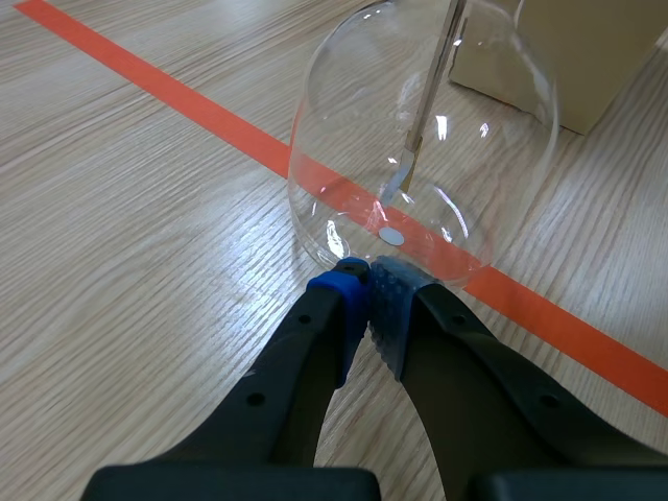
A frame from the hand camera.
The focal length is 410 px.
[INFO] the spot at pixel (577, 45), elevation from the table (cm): 4
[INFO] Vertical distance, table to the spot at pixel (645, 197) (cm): 0
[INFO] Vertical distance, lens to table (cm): 15
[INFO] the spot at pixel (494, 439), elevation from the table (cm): 7
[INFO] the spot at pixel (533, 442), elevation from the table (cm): 9
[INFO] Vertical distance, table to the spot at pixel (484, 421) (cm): 7
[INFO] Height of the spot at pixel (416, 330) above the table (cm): 6
